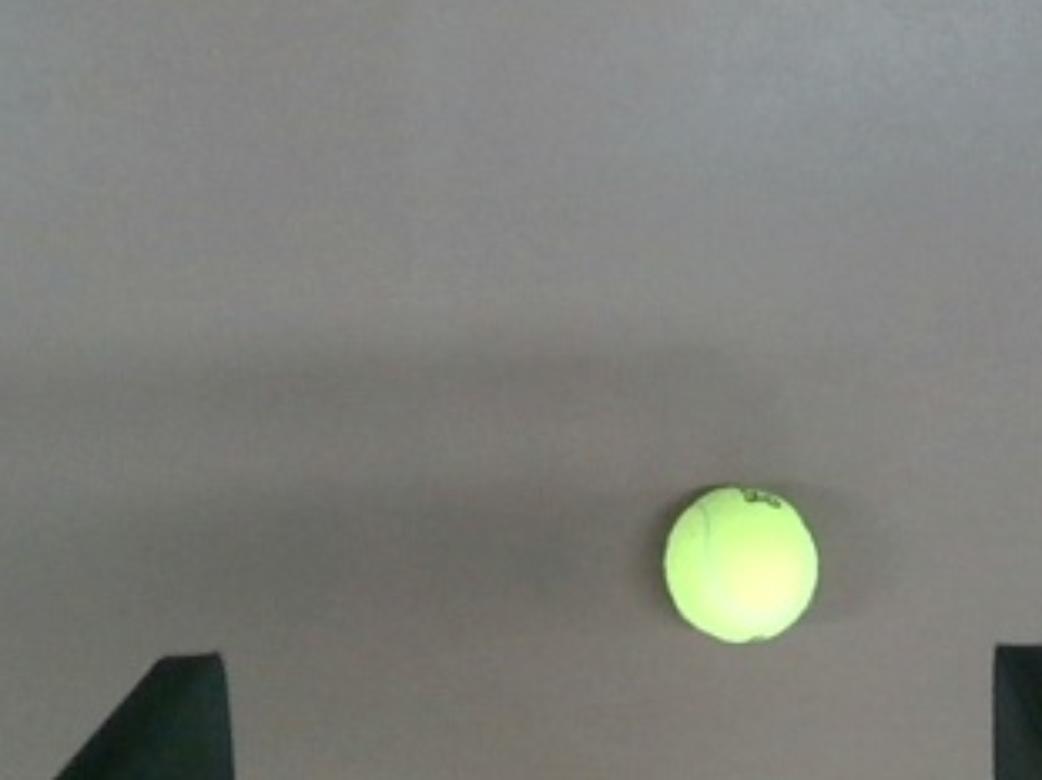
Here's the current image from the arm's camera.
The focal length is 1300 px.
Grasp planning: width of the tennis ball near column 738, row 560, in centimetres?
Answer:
6.6 centimetres
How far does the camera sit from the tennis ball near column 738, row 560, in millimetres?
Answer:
554 millimetres
